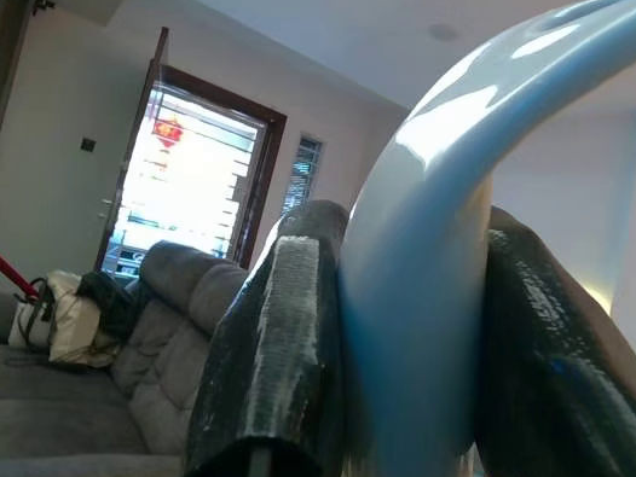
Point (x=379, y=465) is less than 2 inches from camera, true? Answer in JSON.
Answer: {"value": false}
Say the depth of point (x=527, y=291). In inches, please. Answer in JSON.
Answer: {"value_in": 2.4}
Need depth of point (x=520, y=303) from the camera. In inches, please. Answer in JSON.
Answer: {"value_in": 2.4}
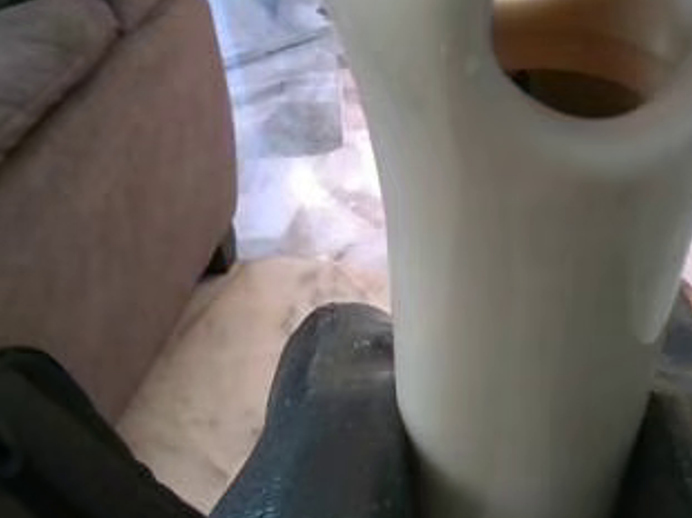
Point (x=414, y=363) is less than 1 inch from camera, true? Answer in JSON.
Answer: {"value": false}
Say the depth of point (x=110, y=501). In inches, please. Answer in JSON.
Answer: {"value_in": 34.6}
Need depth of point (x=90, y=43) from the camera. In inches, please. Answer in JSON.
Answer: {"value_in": 42.0}
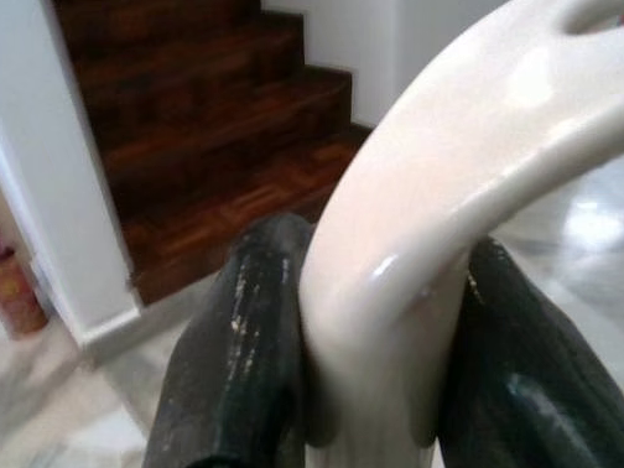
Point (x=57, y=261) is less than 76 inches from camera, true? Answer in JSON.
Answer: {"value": true}
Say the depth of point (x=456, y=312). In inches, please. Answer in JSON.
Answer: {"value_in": 2.5}
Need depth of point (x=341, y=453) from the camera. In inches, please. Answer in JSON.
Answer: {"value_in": 2.8}
